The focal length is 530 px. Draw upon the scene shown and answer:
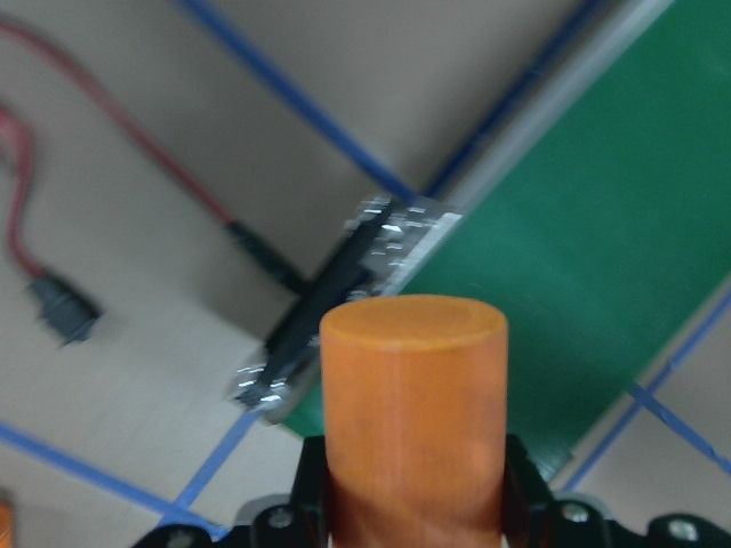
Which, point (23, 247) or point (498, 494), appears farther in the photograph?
point (23, 247)

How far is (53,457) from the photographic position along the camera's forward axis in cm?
30.6

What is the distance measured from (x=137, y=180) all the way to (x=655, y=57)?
0.878 feet

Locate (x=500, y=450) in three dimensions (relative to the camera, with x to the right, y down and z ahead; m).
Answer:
(0.033, 0.043, 0.130)

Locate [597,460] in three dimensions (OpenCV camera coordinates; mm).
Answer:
(175, 141, 404)

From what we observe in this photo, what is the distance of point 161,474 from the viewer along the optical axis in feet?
1.063

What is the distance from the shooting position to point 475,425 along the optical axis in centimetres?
12.2

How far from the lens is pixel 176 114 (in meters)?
0.277

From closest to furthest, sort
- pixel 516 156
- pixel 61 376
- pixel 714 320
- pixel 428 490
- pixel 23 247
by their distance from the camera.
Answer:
pixel 428 490
pixel 516 156
pixel 23 247
pixel 61 376
pixel 714 320

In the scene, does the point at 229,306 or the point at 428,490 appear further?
the point at 229,306

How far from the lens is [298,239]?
30.7cm

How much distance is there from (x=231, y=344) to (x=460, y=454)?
21.8 centimetres

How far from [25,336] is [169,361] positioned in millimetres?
75

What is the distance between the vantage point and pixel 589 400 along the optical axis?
29.5 centimetres

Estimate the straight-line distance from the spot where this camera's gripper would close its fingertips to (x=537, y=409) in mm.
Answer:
152

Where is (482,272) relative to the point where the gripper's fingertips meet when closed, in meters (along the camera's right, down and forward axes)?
(0.044, -0.059, 0.102)

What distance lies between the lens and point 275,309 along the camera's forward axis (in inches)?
12.39

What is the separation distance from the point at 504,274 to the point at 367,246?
2.77 inches

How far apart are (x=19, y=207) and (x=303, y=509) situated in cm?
24.3

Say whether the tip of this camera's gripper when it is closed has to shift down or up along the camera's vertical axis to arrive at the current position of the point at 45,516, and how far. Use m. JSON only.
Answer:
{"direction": "down", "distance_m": 0.086}

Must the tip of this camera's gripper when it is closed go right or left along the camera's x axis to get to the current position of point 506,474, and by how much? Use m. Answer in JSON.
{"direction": "right", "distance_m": 0.022}

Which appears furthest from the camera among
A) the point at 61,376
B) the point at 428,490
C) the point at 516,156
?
the point at 61,376

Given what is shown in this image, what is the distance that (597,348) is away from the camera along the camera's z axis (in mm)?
288

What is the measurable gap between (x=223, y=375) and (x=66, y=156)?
0.146 meters

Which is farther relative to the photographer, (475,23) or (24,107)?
(475,23)

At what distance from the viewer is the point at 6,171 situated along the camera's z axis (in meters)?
0.264

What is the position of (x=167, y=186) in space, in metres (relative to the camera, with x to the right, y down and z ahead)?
(-0.108, -0.048, 0.284)
